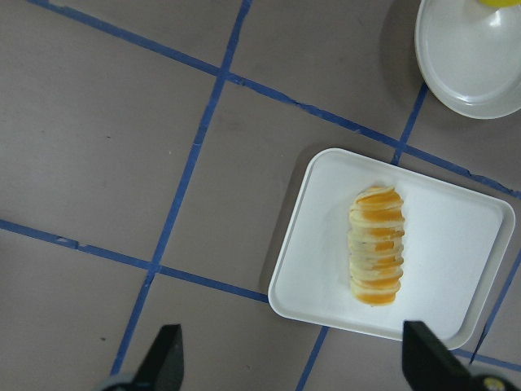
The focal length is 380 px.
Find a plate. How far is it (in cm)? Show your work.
Location: (458, 227)
Edge pixels: (367, 333), (417, 173)
Size in pixels = sqrt((417 - 367)**2 + (333 - 173)**2) = 168 px
Real size ~ 22.1 cm
Distance = focal length * real size / size in pixels = 380 * 22.1 / 168 = 50.0 cm
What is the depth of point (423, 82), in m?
0.462
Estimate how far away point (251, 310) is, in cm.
47.7
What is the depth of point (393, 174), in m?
0.475
